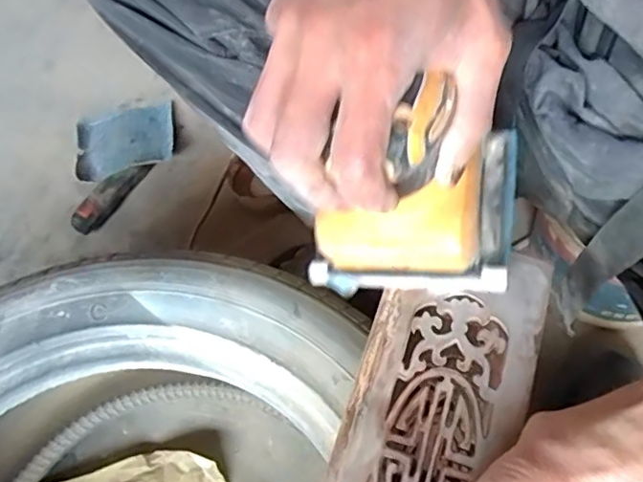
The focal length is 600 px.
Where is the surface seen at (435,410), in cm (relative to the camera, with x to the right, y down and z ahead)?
(6.2, 9.1, 31.4)

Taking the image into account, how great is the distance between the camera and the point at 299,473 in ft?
2.116

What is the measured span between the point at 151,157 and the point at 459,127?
64.6 centimetres

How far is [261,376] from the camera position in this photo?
48.3 centimetres

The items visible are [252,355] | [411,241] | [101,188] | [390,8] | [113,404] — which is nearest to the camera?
[390,8]

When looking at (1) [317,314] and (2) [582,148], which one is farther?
(1) [317,314]

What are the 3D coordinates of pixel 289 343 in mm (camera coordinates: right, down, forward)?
(-24, 82, 478)

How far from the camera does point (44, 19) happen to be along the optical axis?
3.363 feet

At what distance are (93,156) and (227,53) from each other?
0.486m

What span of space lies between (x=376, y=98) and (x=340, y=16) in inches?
1.31

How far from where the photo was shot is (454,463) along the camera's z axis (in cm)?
30.1

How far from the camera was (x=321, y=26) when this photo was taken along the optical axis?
23.6 centimetres

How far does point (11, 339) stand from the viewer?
0.519m

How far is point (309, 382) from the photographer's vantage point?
465 millimetres

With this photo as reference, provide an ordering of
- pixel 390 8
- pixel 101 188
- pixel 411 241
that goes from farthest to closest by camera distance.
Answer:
pixel 101 188 > pixel 411 241 > pixel 390 8

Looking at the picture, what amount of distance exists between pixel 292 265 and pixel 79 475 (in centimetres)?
31.7

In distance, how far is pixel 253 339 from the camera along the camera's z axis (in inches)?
19.18

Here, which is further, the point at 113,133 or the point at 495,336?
the point at 113,133

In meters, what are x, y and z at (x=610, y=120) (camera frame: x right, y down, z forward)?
(0.166, -0.069, 0.332)

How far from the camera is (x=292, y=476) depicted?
0.643 m

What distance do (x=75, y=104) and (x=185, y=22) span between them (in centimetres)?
57.0

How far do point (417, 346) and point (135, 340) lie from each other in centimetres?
28.0

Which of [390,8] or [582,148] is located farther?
[582,148]
